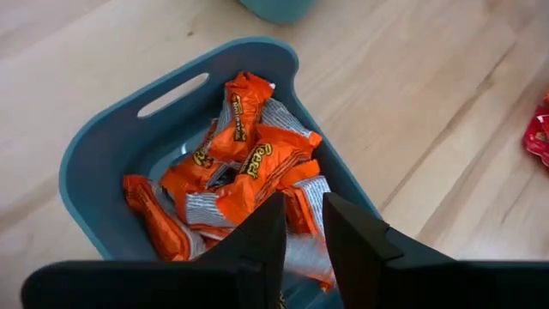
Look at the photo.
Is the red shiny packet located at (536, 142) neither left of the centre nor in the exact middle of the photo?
Yes
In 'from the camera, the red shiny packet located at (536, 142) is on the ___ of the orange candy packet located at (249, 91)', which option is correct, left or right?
Right
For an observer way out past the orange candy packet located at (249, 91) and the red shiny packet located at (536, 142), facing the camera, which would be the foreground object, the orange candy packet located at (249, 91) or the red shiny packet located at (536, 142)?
The red shiny packet
